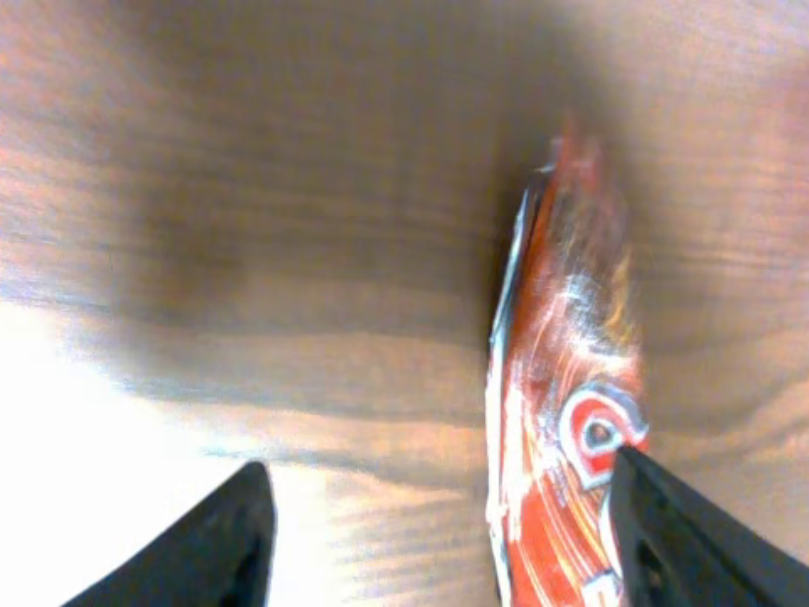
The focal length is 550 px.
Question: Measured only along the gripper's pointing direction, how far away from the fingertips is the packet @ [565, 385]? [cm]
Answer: Around 6.1 cm forward.

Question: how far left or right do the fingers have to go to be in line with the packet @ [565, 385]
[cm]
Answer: I'd say 3.9 cm right.

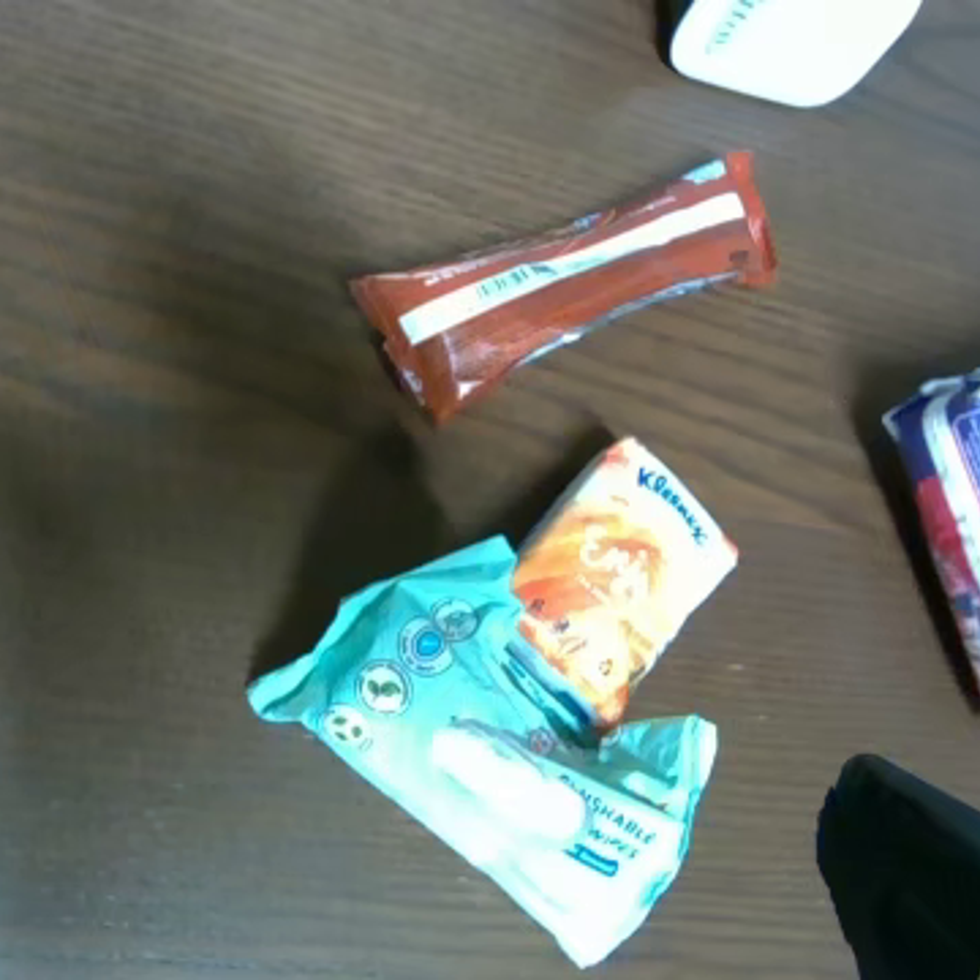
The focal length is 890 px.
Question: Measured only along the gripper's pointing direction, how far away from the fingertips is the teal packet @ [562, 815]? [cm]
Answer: Around 8.6 cm forward.

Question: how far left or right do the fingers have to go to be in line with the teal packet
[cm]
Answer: I'd say 4.0 cm right.

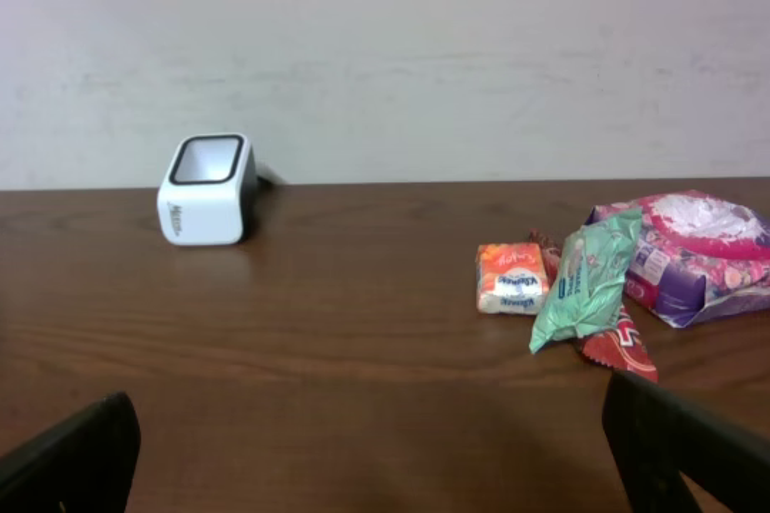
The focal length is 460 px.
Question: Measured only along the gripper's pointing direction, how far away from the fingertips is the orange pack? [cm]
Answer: Around 24.6 cm forward.

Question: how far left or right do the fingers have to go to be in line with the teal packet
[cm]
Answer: I'd say 14.8 cm right.

